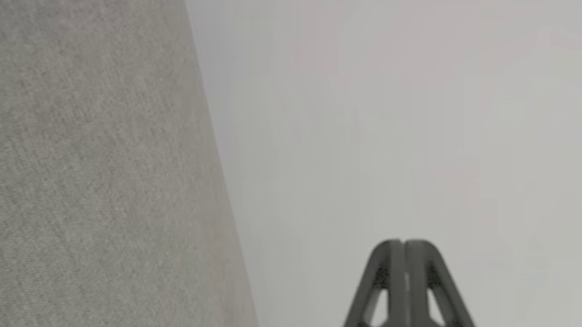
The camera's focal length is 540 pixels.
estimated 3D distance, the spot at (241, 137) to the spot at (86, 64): 35.2 centimetres
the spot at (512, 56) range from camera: 50.0 centimetres
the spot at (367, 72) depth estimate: 54.1 centimetres
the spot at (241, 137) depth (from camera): 60.7 centimetres
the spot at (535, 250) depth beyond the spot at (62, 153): 34.8 centimetres
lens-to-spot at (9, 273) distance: 20.4 centimetres
